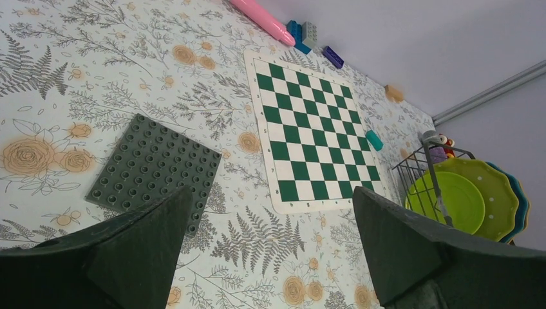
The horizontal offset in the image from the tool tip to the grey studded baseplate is 14.4 cm left.
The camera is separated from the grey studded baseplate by 35.3 cm.
